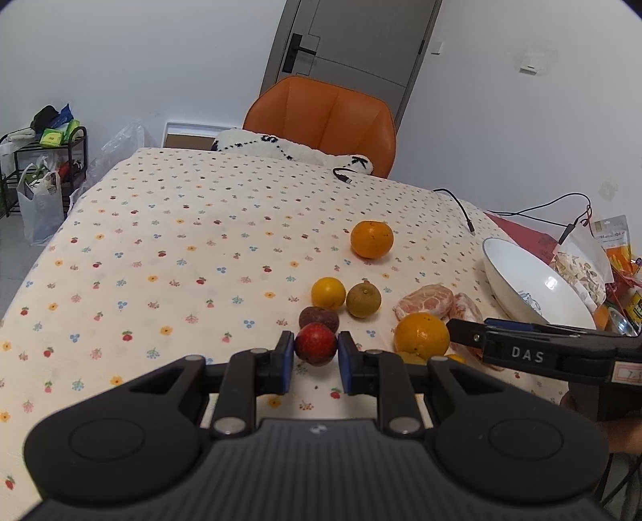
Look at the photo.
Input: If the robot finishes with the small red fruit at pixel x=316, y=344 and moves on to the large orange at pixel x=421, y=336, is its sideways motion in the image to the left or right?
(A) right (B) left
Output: A
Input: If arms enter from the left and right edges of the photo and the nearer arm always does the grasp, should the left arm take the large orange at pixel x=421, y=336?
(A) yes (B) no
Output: B
